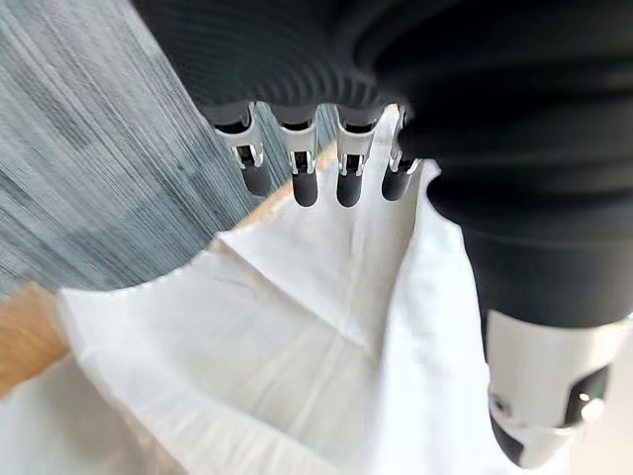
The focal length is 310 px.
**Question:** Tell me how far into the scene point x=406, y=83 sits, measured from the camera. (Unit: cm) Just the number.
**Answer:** 6.3

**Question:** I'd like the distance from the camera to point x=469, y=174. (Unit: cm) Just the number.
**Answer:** 6.4

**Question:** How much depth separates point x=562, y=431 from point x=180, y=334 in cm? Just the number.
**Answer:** 16.1

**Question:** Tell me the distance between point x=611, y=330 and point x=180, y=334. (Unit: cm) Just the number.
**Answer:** 24.6

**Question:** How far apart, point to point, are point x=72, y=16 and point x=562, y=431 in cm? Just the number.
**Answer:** 60.5

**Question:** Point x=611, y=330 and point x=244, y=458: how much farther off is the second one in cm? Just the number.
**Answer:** 10.2

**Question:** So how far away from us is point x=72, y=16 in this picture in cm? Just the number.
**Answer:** 39.1

